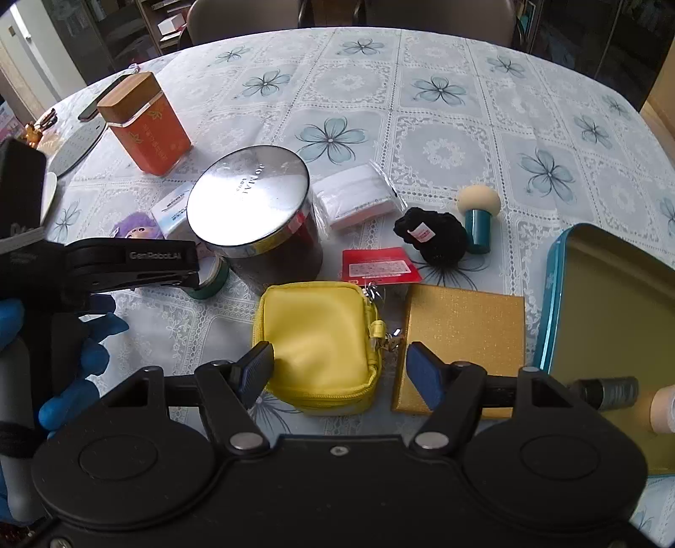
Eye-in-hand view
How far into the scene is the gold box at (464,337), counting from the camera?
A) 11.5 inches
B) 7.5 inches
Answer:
B)
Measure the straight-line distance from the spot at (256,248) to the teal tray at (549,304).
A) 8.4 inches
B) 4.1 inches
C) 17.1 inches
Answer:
A)
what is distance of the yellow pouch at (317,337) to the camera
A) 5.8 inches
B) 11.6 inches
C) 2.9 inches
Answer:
A)
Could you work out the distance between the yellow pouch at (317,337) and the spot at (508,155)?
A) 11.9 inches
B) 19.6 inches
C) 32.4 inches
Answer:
A)
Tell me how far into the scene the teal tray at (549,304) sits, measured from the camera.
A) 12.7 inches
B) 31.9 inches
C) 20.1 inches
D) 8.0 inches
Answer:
D)
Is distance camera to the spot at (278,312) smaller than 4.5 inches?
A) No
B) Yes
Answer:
A)
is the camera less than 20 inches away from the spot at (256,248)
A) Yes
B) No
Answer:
A)
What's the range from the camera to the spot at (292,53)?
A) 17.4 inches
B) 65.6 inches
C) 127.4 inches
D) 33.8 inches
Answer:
A)
